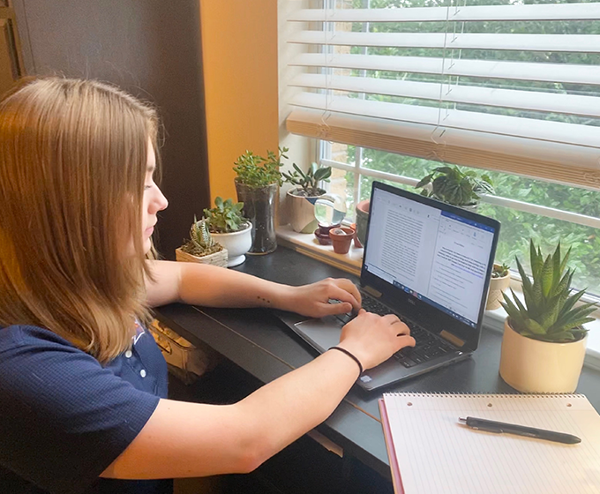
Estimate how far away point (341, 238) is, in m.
1.499
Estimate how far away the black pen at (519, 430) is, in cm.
81.0
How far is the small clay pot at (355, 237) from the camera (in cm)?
155.2
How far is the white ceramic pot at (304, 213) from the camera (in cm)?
165.5
